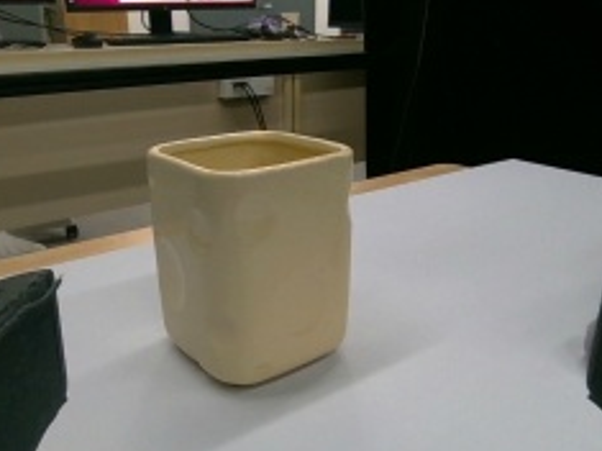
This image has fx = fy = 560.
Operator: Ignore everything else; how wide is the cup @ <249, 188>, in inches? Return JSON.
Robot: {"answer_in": 3.8}
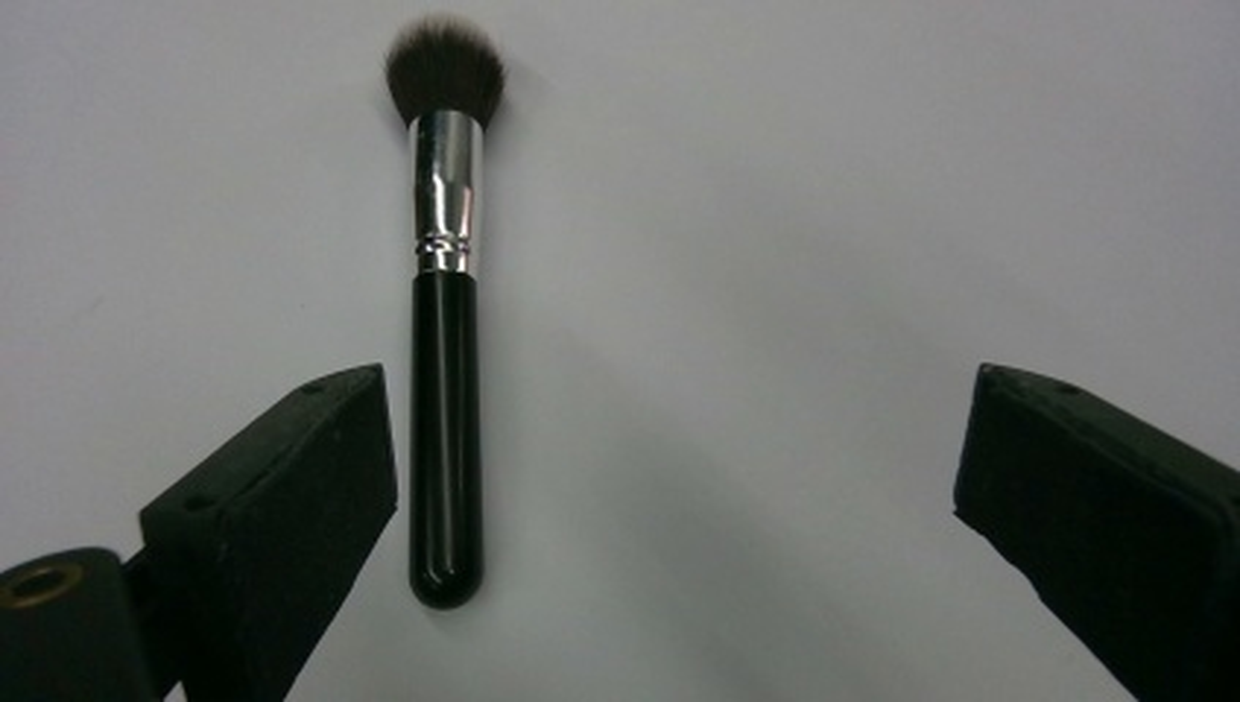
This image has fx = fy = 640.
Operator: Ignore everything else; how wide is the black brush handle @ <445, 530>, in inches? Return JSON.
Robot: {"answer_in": 0.6}
